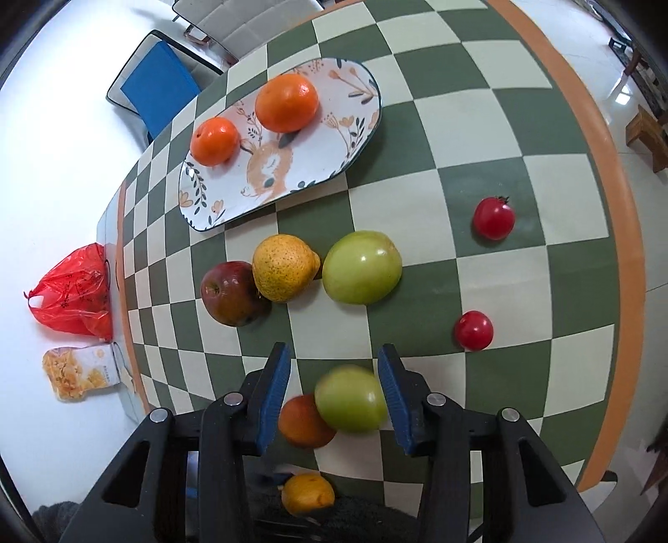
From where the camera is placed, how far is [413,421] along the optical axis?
2.66 inches

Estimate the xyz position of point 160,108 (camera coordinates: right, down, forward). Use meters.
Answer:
(-0.658, -0.672, 0.648)

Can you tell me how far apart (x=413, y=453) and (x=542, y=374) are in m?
0.176

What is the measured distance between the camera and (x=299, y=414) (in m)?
0.206

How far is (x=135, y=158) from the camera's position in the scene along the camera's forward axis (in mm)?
769

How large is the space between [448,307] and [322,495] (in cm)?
22.0

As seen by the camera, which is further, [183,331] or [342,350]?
[183,331]

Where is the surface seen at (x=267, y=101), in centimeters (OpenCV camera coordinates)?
(-5.8, -16.5, 18.5)

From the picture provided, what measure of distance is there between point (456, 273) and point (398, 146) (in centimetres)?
11.8

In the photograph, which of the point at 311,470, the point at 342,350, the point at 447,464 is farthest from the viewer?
the point at 311,470

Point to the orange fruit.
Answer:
(303, 422)

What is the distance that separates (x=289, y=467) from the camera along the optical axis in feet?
0.878

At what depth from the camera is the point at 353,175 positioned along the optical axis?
0.214 m

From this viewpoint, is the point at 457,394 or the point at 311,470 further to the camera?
the point at 311,470

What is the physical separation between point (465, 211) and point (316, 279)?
0.467ft

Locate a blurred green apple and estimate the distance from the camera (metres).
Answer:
(351,399), 0.175 metres

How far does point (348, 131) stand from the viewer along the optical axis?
0.668ft

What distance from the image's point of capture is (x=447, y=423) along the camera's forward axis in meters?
0.062

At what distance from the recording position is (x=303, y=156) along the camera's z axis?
22.6 cm
